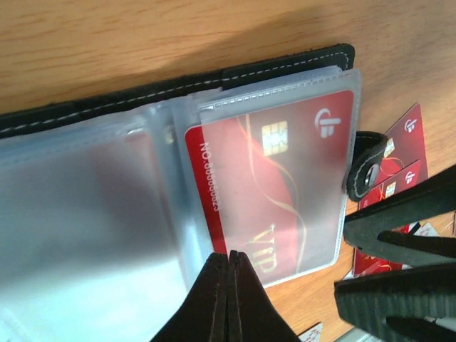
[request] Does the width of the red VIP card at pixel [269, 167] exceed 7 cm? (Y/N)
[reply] N
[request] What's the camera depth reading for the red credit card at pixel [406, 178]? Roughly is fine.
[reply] 18 cm
